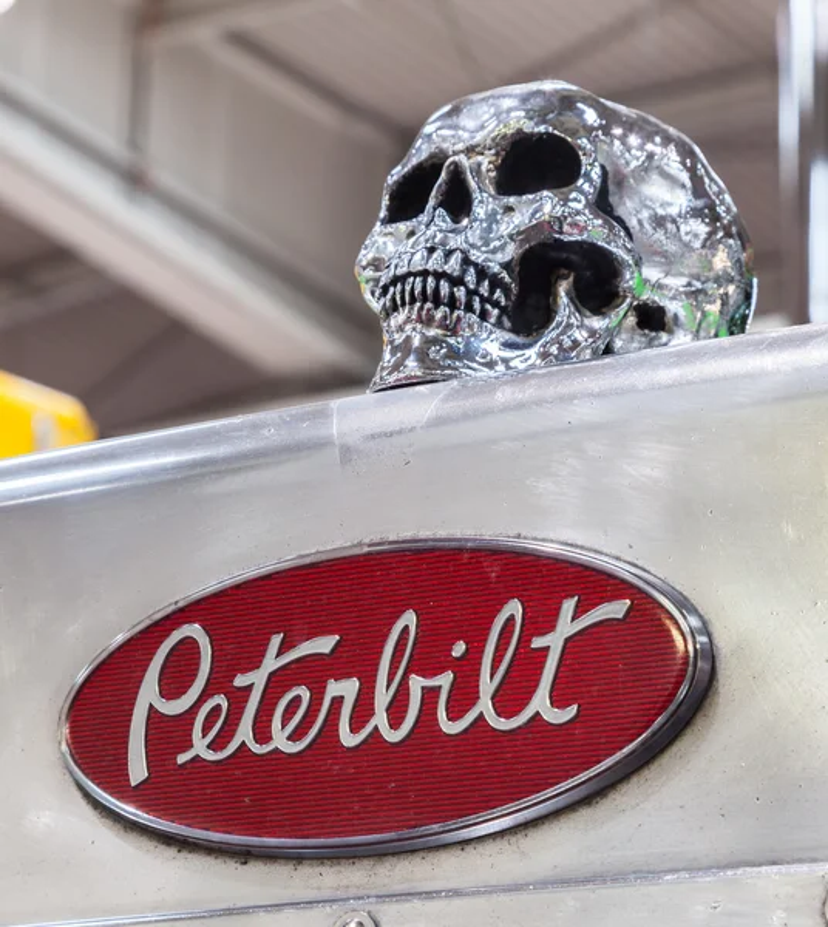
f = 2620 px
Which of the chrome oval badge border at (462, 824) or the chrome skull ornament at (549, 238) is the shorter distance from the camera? The chrome oval badge border is in front.
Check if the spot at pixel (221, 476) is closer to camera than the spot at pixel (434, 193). yes
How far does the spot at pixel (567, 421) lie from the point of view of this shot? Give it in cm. Approximately 106.8 cm.
